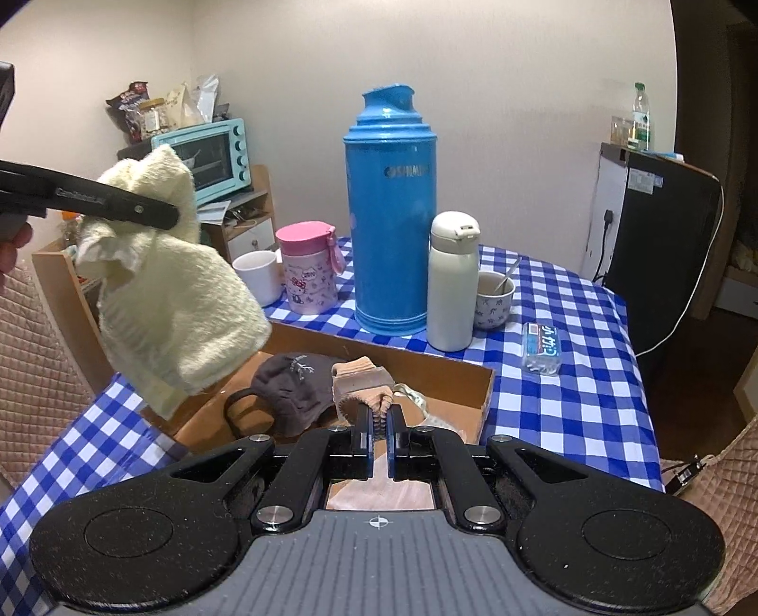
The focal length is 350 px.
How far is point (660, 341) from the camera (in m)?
0.74
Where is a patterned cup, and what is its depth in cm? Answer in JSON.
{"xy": [492, 298], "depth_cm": 48.9}
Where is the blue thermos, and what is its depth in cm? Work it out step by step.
Position in the image: (390, 212)
Edge pixels: (349, 210), (436, 210)
Apparent span = 436 − 349 = 87 px
Real span ≈ 11.9 cm
Depth = focal length × real span / apparent span = 350 × 11.9 / 87 = 47.9 cm
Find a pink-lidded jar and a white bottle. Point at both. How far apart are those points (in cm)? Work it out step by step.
Pink-lidded jar: pixel (307, 270), depth ≈ 54.9 cm
White bottle: pixel (452, 280), depth ≈ 43.7 cm
Offset in the image plane ≈ 20.7 cm
Depth offset = 54.9 − 43.7 = 11.2 cm
Total distance = √(offset in the image plane² + depth offset²) = √(20.7² + 11.2²) = 23.5 cm
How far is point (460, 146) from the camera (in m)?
1.01
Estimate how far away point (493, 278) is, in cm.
54.4
